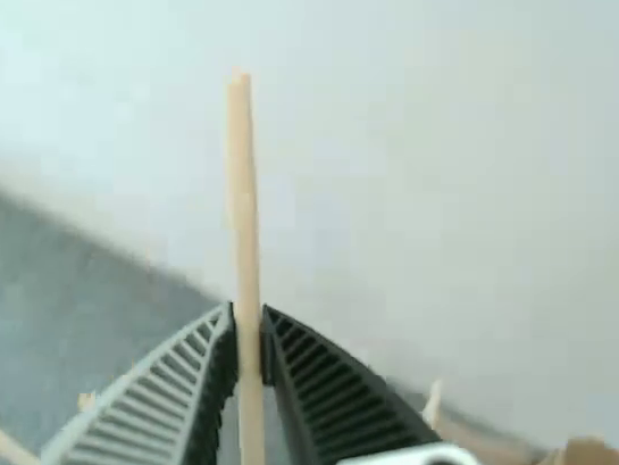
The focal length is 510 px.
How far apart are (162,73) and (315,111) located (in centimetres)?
13.0

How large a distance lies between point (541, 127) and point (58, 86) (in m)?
0.403

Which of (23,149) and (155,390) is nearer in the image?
(155,390)

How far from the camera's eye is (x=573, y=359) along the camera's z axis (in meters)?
0.523

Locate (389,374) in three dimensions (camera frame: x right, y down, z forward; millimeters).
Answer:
(87, 156, 569)

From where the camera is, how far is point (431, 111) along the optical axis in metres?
0.407

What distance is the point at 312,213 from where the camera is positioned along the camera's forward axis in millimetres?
475

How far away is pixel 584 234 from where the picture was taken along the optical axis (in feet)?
1.467

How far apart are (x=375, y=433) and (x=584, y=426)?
0.589 m

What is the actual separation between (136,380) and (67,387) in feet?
1.143

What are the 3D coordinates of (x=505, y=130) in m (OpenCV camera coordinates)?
(0.153, -0.080, 0.407)

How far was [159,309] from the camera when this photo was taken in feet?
1.573

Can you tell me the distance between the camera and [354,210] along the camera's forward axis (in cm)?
46.7

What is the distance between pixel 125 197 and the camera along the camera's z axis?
496 millimetres

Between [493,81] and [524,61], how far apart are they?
2.4 cm

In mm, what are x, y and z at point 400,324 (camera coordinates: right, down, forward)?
(93, 95, 531)

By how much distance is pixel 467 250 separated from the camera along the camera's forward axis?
472 millimetres

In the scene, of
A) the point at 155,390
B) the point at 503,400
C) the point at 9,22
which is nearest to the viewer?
the point at 155,390

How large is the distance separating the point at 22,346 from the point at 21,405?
0.050 meters

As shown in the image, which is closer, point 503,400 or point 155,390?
point 155,390

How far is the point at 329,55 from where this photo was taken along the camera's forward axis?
1.294ft

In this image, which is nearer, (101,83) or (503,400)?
(101,83)

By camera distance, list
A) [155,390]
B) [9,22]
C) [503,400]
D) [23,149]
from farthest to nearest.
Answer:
1. [503,400]
2. [23,149]
3. [9,22]
4. [155,390]
